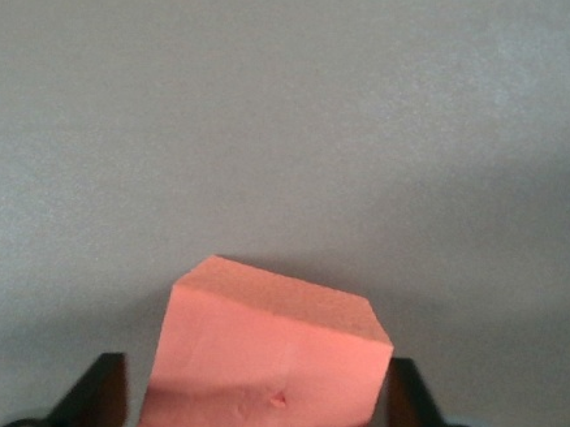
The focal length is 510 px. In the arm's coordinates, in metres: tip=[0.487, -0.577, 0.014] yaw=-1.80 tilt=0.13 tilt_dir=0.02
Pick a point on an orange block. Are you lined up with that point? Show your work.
Orange block: at (272, 361)
Where the gripper would land: (257, 391)
Offset right in the image ≈ 0.008 m
Offset up in the image ≈ 0.021 m
Image right, in the arm's axes = (cos(yaw), sin(yaw)) = (cos(-1.80), sin(-1.80)) = (-0.227, -0.974)
Image up, in the arm's axes = (-sin(yaw), cos(yaw)) = (0.974, -0.227)
Move = offset right × image right + offset up × image up = 0.008 × (-0.227, -0.974) + 0.021 × (0.974, -0.227) = (0.019, -0.013) m
New position = tip + move = (0.487, -0.577) + (0.019, -0.013) = (0.506, -0.590) m
Distance to move = √(0.019² + (-0.013)²) = 0.023 m
Lined up (within 0.02 m)? 0.023 ≥ 0.02, so no
